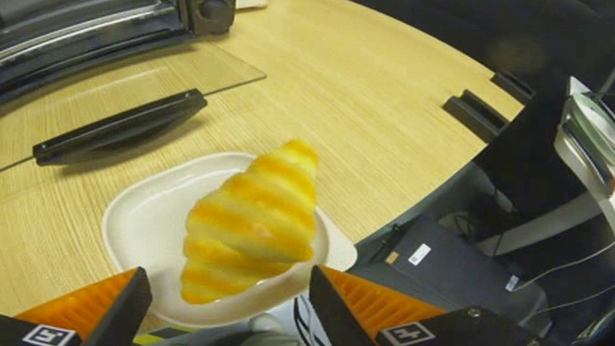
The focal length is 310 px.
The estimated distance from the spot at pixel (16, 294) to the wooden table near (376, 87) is 42.5 cm.
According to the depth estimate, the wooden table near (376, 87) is 35.2 cm from the camera.
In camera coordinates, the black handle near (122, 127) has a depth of 20.3 cm.
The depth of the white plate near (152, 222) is 20.5 cm.
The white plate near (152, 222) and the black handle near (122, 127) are 8.6 cm apart.
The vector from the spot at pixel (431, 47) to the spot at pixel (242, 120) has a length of 39.4 cm.
